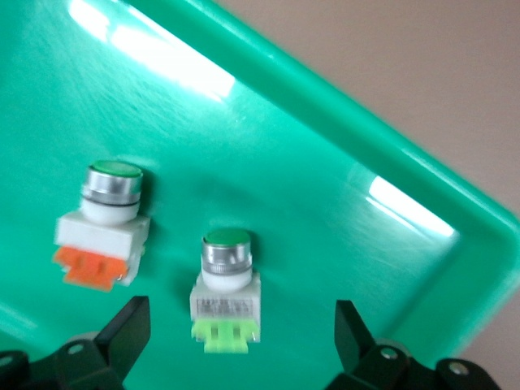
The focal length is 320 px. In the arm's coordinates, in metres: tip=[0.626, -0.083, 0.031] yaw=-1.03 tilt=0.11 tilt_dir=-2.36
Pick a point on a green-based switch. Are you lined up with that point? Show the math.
Green-based switch: at (225, 293)
Where the gripper would land: (242, 315)
Gap right in the picture ≈ -0.009 m
Gap up in the picture ≈ 0.011 m
Picture right, in the arm's axes = (cos(yaw), sin(yaw)) = (cos(-1.03), sin(-1.03)) = (0.515, -0.857)
Picture up, in the arm's axes = (-sin(yaw), cos(yaw)) = (0.857, 0.515)
Move = gap right × picture right + gap up × picture up = -0.009 × (0.515, -0.857) + 0.011 × (0.857, 0.515) = (0.005, 0.013) m
Goal = tip + move = (0.626, -0.083) + (0.005, 0.013) = (0.631, -0.070) m
Length of the move = √(0.005² + 0.013²) = 0.014 m
Lined up (within 0.02 m)? 0.014 < 0.02, so yes
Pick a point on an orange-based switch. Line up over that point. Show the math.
Orange-based switch: at (101, 227)
Where the gripper would land: (242, 315)
Gap right in the picture ≈ -0.068 m
Gap up in the picture ≈ 0.049 m
Picture right, in the arm's axes = (cos(yaw), sin(yaw)) = (cos(-1.03), sin(-1.03)) = (0.515, -0.857)
Picture up, in the arm's axes = (-sin(yaw), cos(yaw)) = (0.857, 0.515)
Move = gap right × picture right + gap up × picture up = -0.068 × (0.515, -0.857) + 0.049 × (0.857, 0.515) = (0.007, 0.084) m
Goal = tip + move = (0.626, -0.083) + (0.007, 0.084) = (0.633, 0.001) m
Length of the move = √(0.007² + 0.084²) = 0.084 m
Already lined up (within 0.02 m)? 0.084 ≥ 0.02, so no
